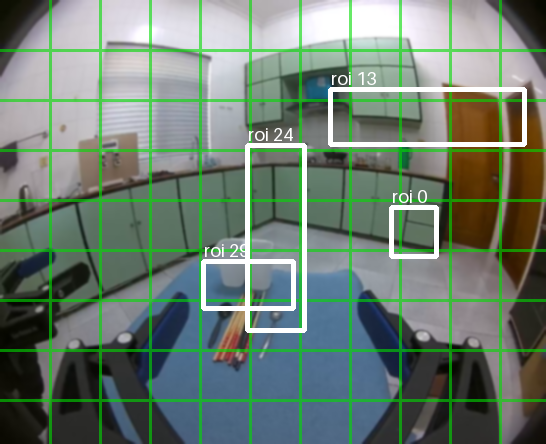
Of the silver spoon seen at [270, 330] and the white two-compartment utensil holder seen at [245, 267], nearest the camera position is the silver spoon.
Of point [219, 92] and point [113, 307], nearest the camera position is point [113, 307].
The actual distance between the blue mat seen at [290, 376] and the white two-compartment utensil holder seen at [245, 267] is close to 0.30 m.
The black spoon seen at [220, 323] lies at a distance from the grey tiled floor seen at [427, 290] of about 1.49 m.
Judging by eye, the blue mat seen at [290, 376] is 0.31 m from the camera.
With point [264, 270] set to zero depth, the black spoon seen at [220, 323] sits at -0.10 m.
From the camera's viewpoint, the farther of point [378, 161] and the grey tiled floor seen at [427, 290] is point [378, 161].
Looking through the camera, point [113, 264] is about 1.21 m away.
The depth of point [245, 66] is 2.39 m.
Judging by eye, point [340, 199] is 2.22 m from the camera.
